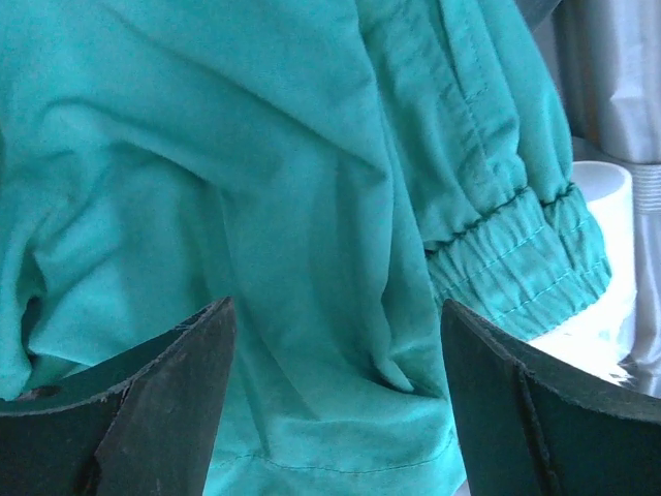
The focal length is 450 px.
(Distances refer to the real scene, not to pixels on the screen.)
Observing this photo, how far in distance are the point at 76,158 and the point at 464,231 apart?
0.144 m

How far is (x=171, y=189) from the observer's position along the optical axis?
16.3 cm

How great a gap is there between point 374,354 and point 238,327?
0.163 ft

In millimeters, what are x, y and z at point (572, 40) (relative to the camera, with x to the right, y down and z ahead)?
(109, -93, 197)

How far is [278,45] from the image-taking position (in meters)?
0.139

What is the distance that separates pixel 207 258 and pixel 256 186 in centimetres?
3.5

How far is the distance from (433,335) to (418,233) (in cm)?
3.6

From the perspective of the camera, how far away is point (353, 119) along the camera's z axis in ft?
0.450

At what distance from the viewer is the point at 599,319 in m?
0.191

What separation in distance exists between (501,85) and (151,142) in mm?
122

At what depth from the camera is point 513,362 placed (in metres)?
0.090

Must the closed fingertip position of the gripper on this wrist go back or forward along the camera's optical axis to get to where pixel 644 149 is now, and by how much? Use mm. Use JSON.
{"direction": "forward", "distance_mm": 40}

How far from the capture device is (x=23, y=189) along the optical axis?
0.163m

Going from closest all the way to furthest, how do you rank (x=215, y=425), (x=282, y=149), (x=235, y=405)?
(x=215, y=425) → (x=282, y=149) → (x=235, y=405)

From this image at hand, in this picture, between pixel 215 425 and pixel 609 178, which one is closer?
pixel 215 425

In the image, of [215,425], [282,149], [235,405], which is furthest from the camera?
[235,405]

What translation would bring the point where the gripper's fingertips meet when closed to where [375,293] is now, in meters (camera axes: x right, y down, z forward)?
(0.013, -0.004, -0.002)

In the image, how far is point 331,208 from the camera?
0.487ft

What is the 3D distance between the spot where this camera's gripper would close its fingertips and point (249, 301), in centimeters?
3.2

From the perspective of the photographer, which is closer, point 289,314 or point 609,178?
point 289,314

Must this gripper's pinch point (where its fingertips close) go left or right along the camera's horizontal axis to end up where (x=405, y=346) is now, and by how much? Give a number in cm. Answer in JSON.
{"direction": "right", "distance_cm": 2.4}

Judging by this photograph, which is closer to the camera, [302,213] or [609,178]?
[302,213]

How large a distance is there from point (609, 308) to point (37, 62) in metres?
0.247

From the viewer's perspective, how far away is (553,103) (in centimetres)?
15.5

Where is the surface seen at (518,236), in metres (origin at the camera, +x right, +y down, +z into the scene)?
(0.065, -0.004, 0.152)

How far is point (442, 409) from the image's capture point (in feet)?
0.514

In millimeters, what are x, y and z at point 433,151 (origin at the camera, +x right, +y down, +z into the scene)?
(35, -33, 151)
